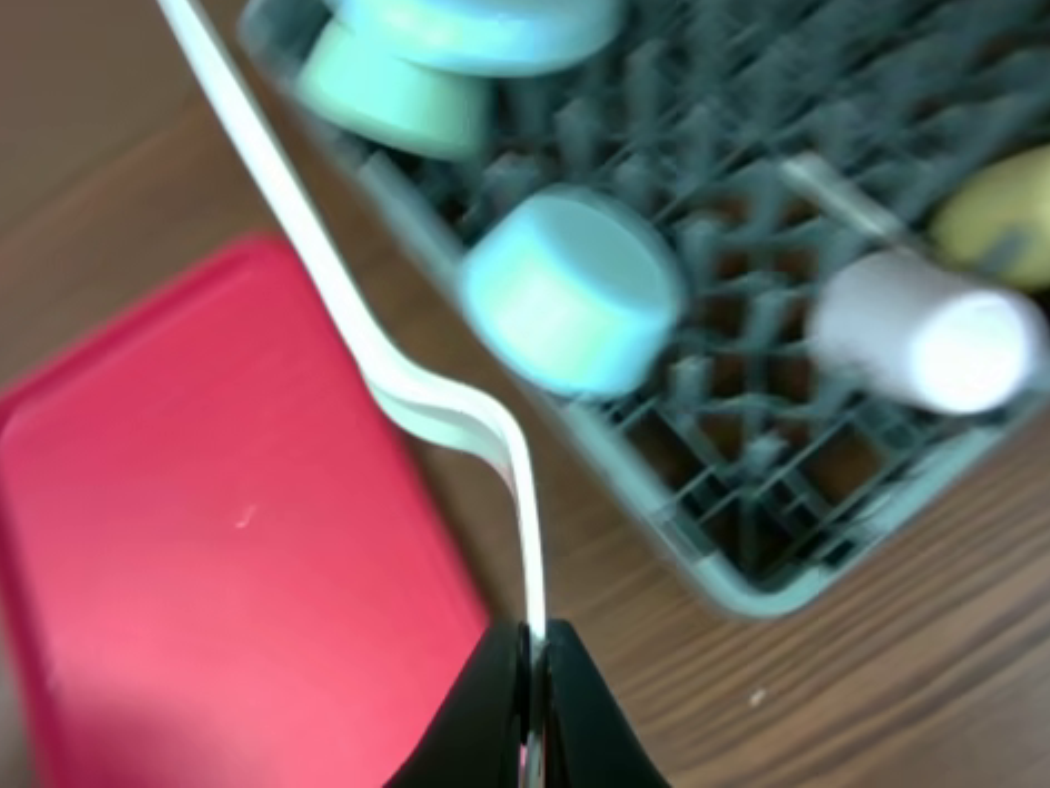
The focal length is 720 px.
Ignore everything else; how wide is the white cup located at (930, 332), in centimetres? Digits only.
6.4

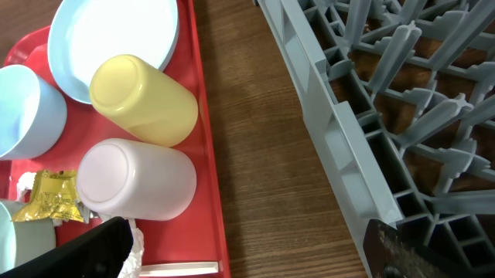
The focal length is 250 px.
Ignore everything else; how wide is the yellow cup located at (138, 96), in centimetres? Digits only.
5.9

